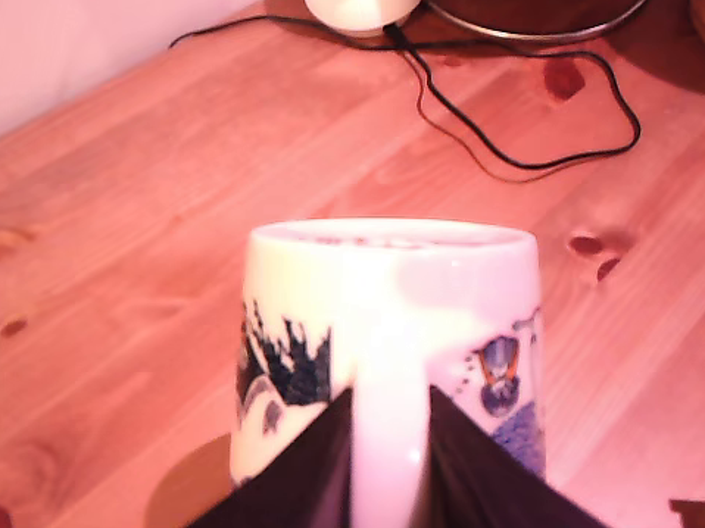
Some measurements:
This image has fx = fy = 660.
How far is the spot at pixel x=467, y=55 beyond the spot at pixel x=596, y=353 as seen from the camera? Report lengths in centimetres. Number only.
13.8
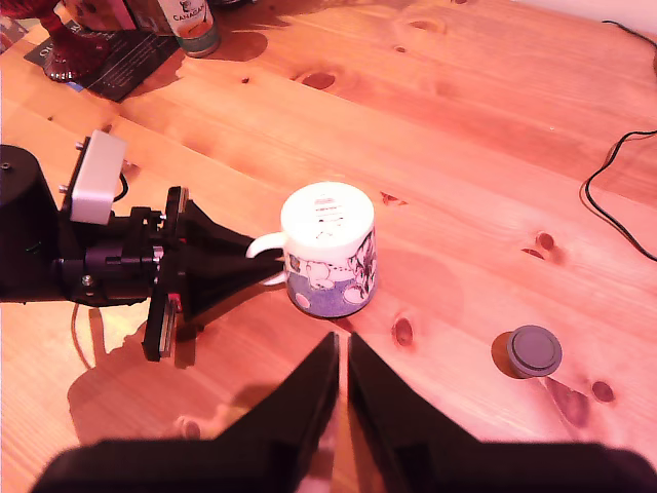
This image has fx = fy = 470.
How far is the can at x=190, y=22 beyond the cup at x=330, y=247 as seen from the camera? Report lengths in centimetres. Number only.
24.6
